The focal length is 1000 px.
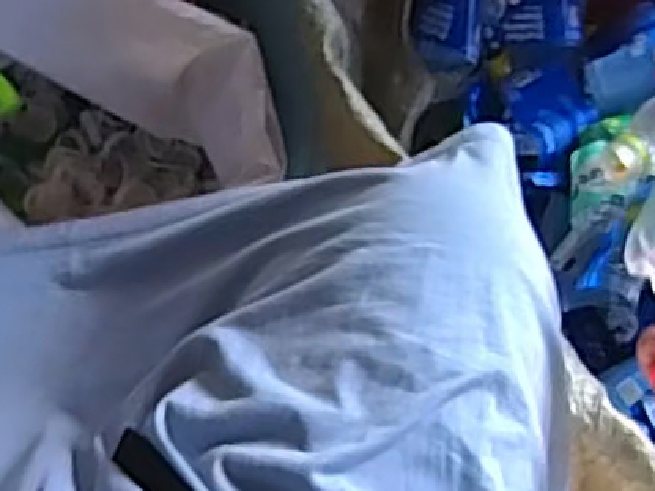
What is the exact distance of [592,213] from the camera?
2.216 feet

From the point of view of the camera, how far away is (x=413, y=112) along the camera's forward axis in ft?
2.381

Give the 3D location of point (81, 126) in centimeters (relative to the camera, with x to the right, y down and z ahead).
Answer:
(-20.9, -10.0, 86.2)

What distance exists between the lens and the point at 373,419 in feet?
1.424

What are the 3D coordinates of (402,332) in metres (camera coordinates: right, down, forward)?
(0.034, 0.040, 0.451)

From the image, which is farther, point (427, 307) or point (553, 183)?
point (553, 183)

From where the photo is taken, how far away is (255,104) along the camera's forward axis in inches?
29.34

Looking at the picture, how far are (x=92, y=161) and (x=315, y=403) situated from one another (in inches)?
18.96

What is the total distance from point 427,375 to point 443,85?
341mm

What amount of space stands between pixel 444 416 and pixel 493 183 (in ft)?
0.430

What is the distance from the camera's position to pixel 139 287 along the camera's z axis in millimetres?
607

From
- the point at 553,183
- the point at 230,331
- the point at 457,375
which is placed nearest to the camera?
the point at 457,375

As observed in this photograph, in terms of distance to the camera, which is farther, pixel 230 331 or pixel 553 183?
pixel 553 183

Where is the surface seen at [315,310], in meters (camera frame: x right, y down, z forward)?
(-0.006, 0.031, 0.475)

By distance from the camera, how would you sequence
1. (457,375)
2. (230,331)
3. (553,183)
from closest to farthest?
(457,375) < (230,331) < (553,183)

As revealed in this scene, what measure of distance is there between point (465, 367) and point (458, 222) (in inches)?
2.96

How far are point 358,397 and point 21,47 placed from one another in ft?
1.481

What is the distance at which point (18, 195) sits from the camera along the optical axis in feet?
2.720

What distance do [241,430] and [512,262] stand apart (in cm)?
15.2

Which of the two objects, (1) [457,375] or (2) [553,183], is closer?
(1) [457,375]

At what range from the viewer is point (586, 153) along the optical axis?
0.694 m

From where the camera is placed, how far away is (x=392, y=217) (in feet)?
1.610

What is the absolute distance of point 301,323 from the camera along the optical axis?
474 mm
